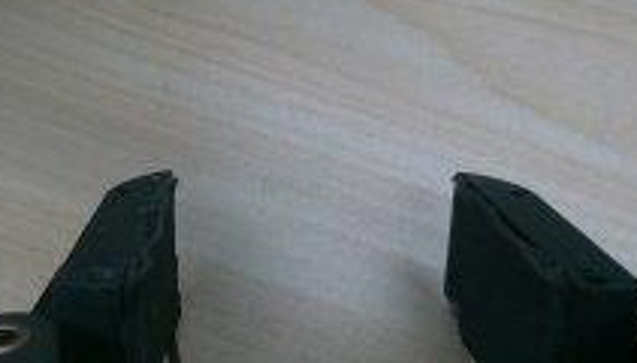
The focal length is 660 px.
1. For the surface at (336,58) and the surface at (83,210), which is farther from the camera?
The surface at (336,58)
2. Could you estimate how far the surface at (200,270) is from the camera, in cm? A rough figure will do. Don't use digits.
Eleven centimetres
3. Find the depth of the surface at (119,101). Measure in cm. A rough figure will do. Don't use digits.
Thirteen centimetres
4. Tell me how far into the scene the surface at (351,107) sits, measured from the camera. Measure in cm. A rough figure will do. Don't use digits.
Thirteen centimetres
5. the depth at the surface at (330,58), in cm? A rough figure will do. Don't use digits.
Fourteen centimetres
